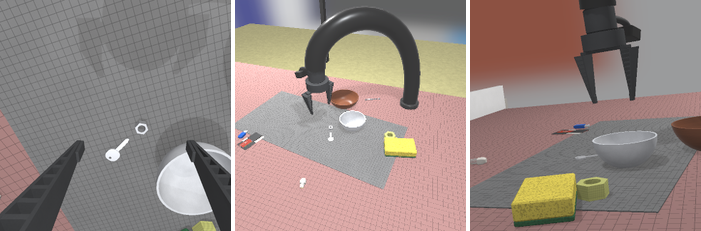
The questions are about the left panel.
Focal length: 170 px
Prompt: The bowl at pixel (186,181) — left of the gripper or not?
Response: no

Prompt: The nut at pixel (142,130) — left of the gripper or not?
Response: no

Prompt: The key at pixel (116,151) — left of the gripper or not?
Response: yes

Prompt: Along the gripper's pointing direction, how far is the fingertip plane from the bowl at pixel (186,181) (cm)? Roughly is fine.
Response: Ignoring sideways offset, the bowl at pixel (186,181) is ahead of the fingertips along the gripper's axis by 8cm.

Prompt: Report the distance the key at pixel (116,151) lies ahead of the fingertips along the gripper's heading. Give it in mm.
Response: In the gripper's forward direction, the gap from the tips to the key at pixel (116,151) measures 87mm.

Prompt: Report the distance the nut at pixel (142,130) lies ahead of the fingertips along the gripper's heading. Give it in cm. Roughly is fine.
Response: For the fingertips to be even with the nut at pixel (142,130), the arm must advance 9cm.

